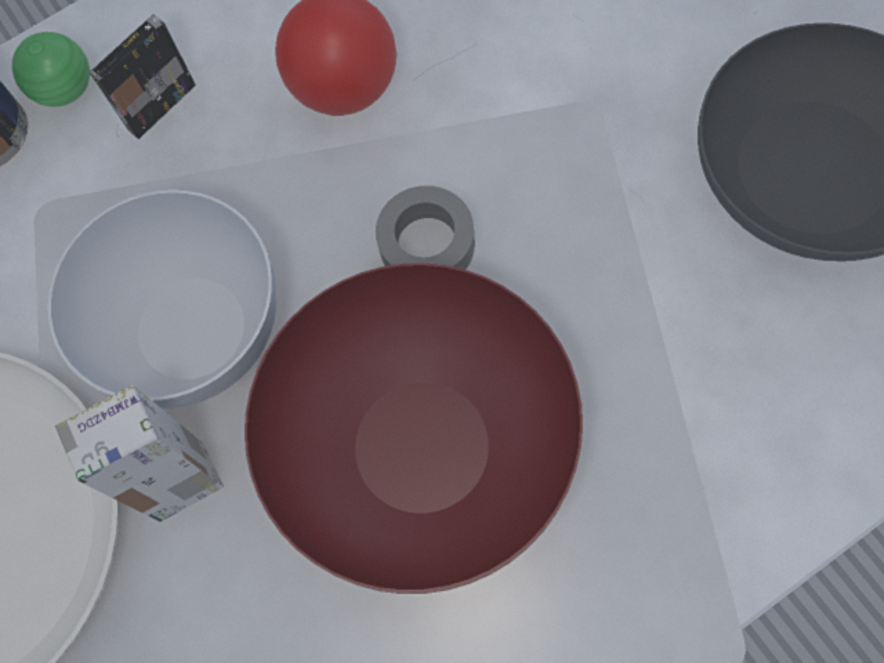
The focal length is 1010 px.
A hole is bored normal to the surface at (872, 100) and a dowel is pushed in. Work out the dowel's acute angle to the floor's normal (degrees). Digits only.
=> 34
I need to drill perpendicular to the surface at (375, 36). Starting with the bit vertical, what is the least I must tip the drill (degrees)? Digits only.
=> 50
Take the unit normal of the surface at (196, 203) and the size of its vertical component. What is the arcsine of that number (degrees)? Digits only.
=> 4
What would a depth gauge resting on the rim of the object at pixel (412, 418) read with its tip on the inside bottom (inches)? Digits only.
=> 2.1
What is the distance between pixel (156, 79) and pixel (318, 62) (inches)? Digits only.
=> 4.0
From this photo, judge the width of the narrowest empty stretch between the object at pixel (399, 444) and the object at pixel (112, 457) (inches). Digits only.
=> 1.0
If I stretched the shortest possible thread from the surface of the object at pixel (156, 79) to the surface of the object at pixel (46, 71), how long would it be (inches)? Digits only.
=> 1.2
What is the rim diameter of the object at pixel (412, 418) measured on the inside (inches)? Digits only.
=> 6.0
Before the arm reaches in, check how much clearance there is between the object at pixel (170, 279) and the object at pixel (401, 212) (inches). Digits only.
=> 2.3
